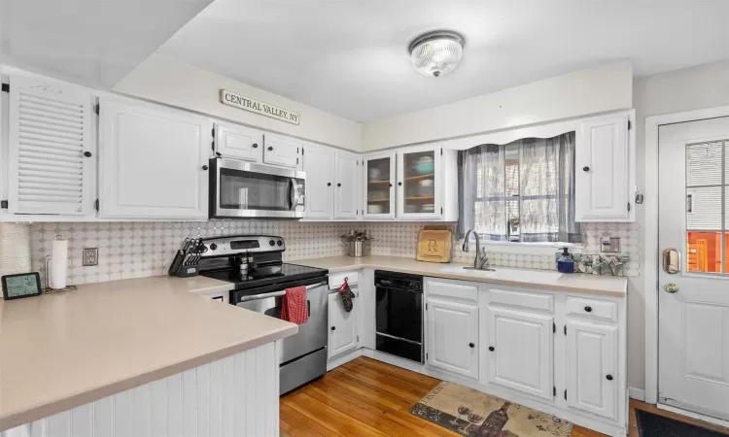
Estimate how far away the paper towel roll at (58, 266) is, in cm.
192.3
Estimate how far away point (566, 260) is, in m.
2.71
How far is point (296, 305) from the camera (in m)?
2.52
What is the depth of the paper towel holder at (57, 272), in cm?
197.7
